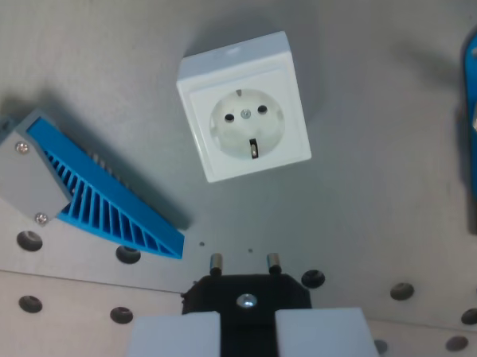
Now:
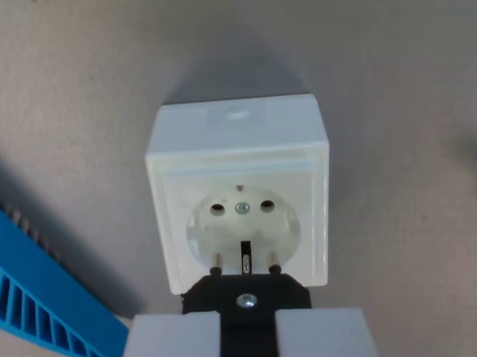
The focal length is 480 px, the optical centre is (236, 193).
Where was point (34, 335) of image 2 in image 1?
[120, 237]
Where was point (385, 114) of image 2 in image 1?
[338, 37]
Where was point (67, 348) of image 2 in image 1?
[143, 245]
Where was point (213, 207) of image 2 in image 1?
[227, 117]
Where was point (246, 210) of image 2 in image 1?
[248, 115]
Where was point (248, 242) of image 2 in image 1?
[254, 139]
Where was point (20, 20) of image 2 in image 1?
[82, 15]
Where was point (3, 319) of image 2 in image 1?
[97, 227]
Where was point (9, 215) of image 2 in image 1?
[91, 156]
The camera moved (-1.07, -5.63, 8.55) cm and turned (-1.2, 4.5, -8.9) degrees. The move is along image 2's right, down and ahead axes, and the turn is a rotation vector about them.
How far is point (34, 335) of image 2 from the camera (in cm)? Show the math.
Match in image 1: (120, 237)
Lens distortion: small
With the camera's turn undone = (120, 237) rotated by (1.2, -4.5, 8.9) degrees = (75, 206)
Disparity in y = 206 − 335 = -129 px
Pixels from centre = 206 − 193 = 13 px
Depth = (focal length × move down − pixels from centre × move ahead) ÷ disparity = (480 × (-5.63) − 13 × 8.55) ÷ (-129) = (-2702.4 − 111.15) ÷ (-129) = -2813.55 ÷ (-129) = 21.8 cm
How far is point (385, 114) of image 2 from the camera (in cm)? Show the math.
Match in image 1: (338, 37)
Lens distortion: small
With the camera's turn undone = (338, 37) rotated by (1.2, -4.5, 8.9) degrees = (323, 43)
Disparity in y = 43 − 114 = -71 px
Pixels from centre = 43 − 193 = -150 px
Depth = (focal length × move down − pixels from centre × move ahead) ÷ disparity = (480 × (-5.63) − (-150) × 8.55) ÷ (-71) = (-2702.4 − (-1282.5)) ÷ (-71) = -1419.9 ÷ (-71) = 20.0 cm
